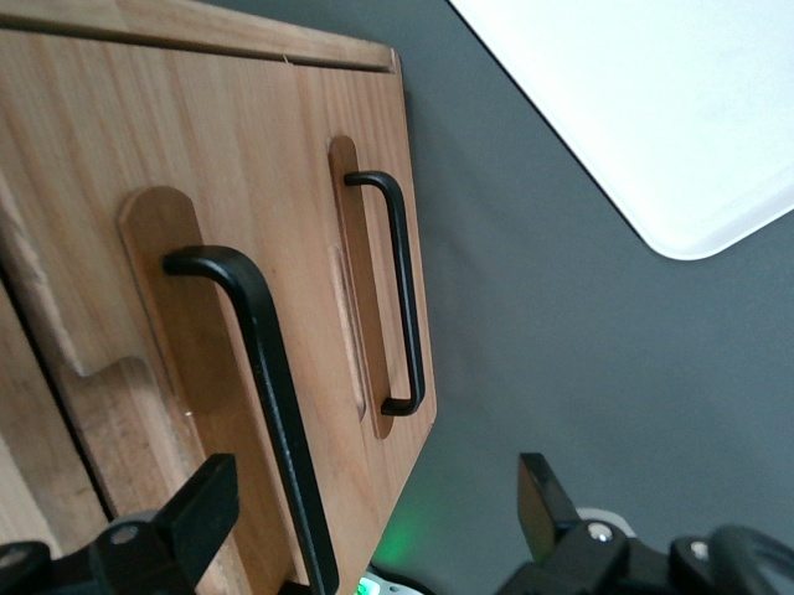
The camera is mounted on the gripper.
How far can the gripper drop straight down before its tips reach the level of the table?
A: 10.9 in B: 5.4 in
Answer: A
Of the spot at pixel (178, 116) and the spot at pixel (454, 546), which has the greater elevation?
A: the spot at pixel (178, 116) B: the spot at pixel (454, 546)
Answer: A
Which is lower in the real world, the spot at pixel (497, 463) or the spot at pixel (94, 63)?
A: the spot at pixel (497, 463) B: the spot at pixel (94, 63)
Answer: A
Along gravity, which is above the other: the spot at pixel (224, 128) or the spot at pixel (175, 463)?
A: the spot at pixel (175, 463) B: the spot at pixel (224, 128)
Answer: A
